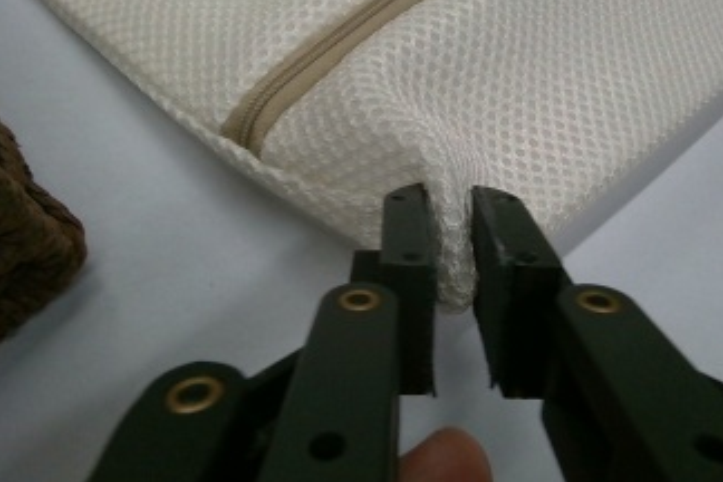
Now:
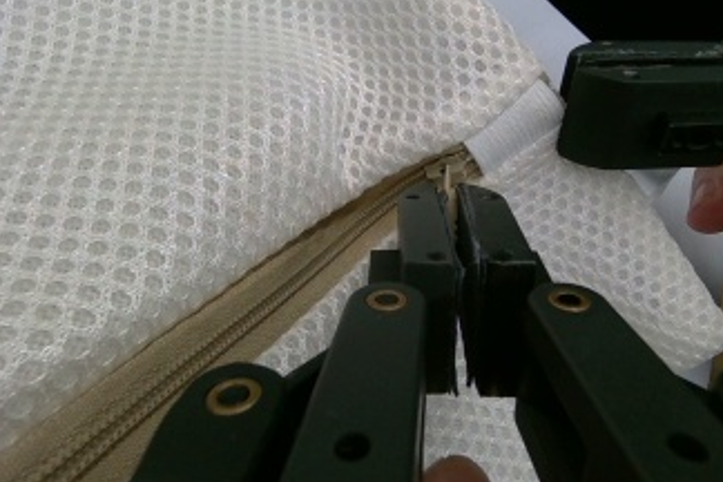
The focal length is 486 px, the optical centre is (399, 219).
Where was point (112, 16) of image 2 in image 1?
out of view
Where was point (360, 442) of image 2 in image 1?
on the gripper
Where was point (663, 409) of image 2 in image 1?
on the gripper
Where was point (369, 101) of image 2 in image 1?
out of view
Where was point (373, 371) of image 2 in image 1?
on the gripper
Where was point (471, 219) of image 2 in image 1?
on the gripper
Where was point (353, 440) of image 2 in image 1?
on the gripper
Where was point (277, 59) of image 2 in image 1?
out of view
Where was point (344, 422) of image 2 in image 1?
on the gripper
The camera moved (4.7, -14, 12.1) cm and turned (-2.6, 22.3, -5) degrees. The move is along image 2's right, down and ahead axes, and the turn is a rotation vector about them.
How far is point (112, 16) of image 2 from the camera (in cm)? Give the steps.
Same point in image 1: out of view, so can't triangulate
Depth by eye ≈ 13.8 cm
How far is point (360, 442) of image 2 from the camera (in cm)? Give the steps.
Same point in image 1: it moves with the camera, so can't triangulate
Depth by eye ≈ 5.2 cm
